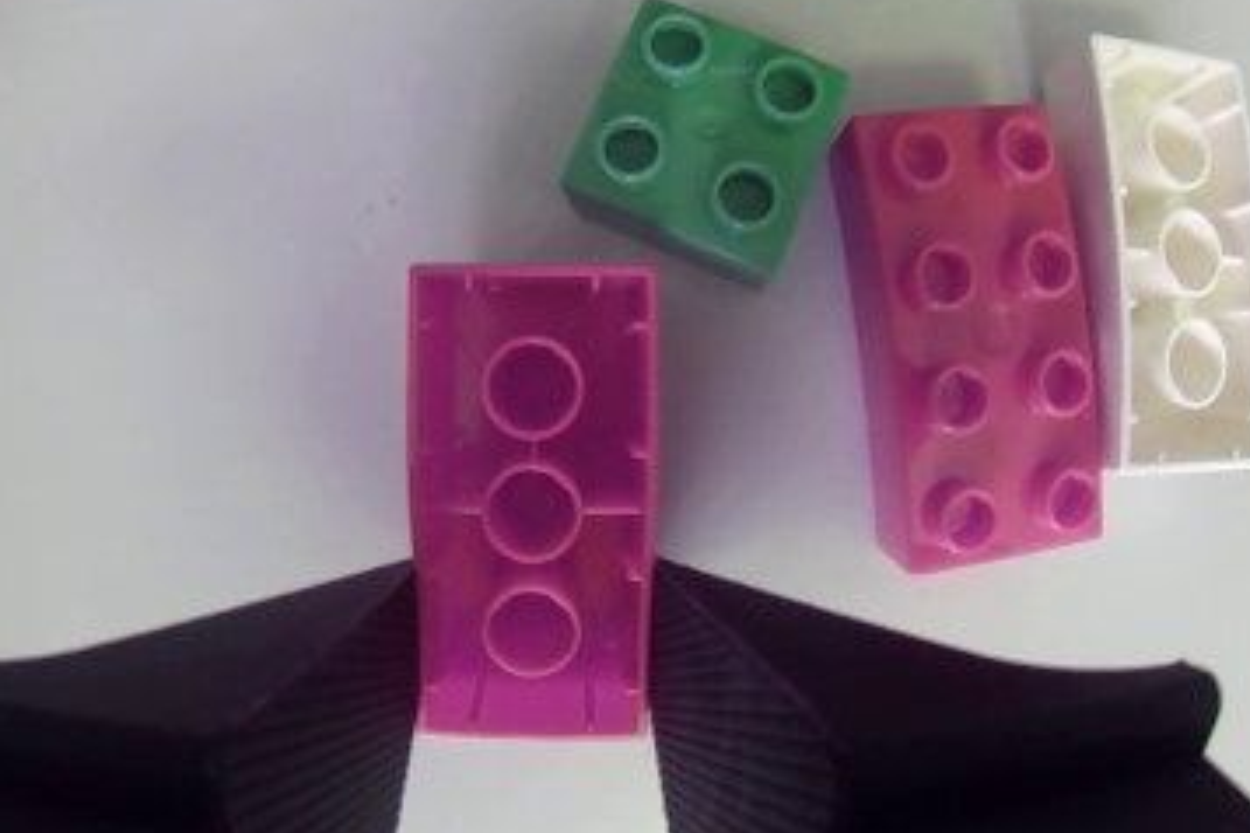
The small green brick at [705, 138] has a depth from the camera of 10 centimeters.
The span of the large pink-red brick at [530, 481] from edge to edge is 3 centimeters.
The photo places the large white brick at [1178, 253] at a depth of 9 centimeters.
